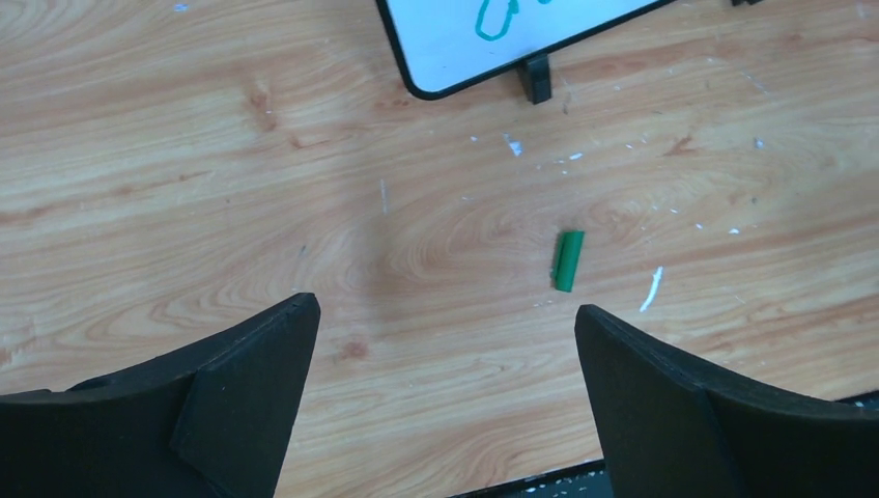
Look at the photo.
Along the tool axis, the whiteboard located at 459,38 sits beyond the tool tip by 166 mm.
